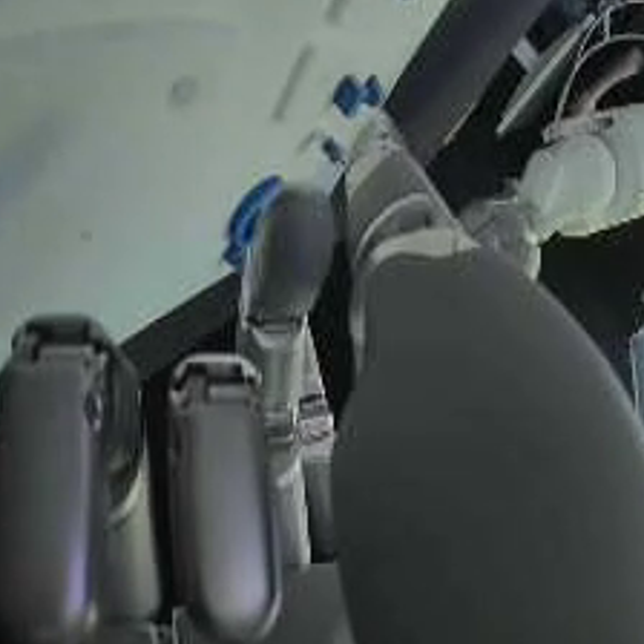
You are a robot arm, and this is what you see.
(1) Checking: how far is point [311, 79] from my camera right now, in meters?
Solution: 0.250 m
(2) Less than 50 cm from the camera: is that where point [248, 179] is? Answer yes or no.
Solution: Yes
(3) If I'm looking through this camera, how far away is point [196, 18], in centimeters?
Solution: 15.0 cm
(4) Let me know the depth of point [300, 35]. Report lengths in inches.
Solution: 8.2 in
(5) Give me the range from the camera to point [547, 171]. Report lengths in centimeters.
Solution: 35.8 cm
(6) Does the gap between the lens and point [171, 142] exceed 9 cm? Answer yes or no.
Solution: Yes
